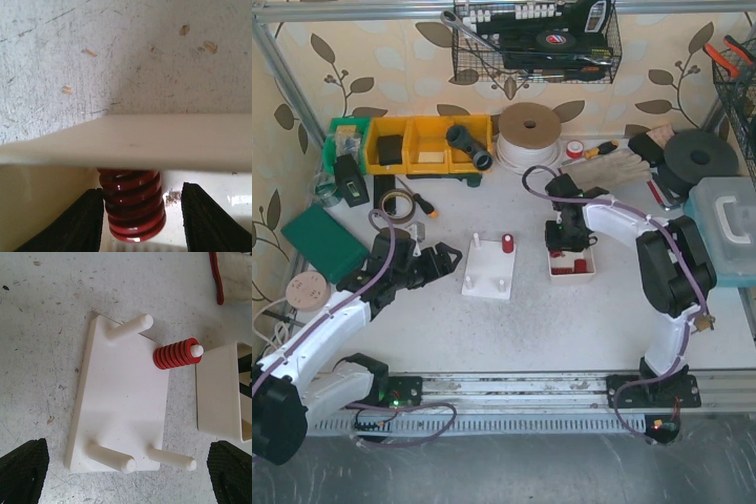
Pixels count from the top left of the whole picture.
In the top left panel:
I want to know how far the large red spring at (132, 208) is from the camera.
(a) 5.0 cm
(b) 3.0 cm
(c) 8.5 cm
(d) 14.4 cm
c
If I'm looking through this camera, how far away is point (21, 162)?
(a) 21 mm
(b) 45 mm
b
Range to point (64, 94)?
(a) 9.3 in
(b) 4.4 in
b
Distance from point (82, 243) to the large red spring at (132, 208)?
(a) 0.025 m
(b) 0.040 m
a
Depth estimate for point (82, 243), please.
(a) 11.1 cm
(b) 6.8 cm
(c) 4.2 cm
b
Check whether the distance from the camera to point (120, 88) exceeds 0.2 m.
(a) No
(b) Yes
a
